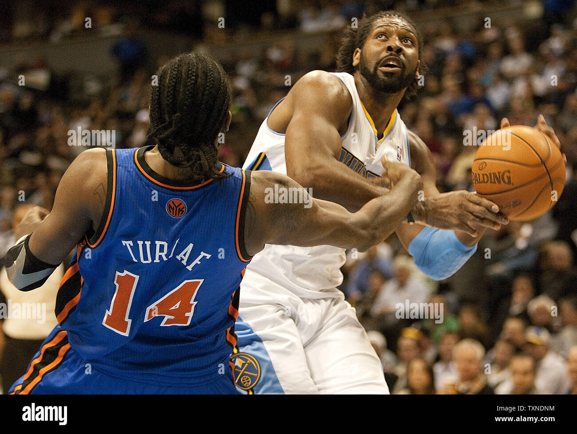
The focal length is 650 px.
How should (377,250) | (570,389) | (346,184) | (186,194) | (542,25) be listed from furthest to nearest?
1. (542,25)
2. (377,250)
3. (570,389)
4. (346,184)
5. (186,194)

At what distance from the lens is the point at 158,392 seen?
2.35 metres

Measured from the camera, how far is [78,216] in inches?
83.0

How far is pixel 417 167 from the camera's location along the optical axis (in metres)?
3.70

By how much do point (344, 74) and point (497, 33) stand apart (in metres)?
6.76

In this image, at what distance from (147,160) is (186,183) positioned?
0.15 metres

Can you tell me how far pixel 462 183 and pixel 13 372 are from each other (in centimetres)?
459

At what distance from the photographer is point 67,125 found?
11.9 meters

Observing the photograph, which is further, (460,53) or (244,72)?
(244,72)

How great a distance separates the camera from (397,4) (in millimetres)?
10883

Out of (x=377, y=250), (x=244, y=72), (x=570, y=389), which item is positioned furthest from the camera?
(x=244, y=72)

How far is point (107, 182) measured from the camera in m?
2.10

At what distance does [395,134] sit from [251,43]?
31.0 ft

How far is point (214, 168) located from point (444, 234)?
5.59ft

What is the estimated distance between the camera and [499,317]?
6.10 m

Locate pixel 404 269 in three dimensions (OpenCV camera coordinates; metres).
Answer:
(1.19, 0.54, 6.67)

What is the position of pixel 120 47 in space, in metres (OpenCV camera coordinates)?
(-3.30, -3.34, 12.76)

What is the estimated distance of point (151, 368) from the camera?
92.0 inches

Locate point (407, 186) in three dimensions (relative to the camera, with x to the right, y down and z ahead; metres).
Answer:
(0.50, -0.13, 2.72)

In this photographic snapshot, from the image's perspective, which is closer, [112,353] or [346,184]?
[112,353]

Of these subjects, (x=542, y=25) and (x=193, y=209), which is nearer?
(x=193, y=209)

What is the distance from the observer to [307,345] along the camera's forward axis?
310cm
